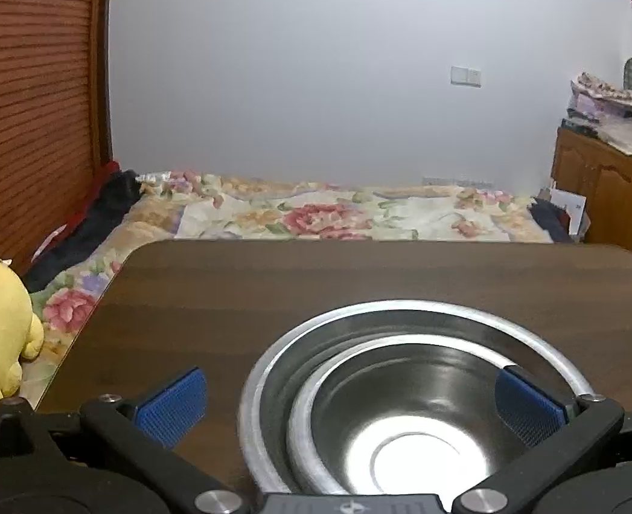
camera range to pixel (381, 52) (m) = 1.95
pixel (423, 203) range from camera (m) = 1.42
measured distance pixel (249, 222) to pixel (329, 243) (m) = 0.75
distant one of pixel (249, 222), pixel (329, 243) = pixel (249, 222)
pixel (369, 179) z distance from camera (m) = 2.22
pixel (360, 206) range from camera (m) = 1.39
